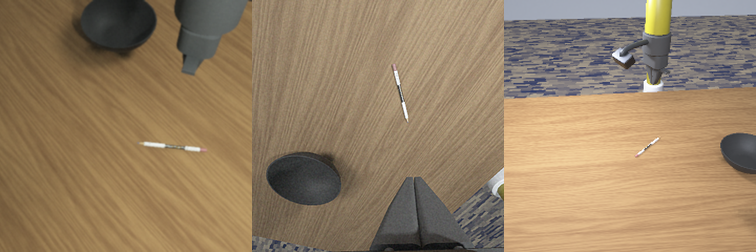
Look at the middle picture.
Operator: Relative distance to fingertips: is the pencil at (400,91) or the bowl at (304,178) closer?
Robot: The pencil
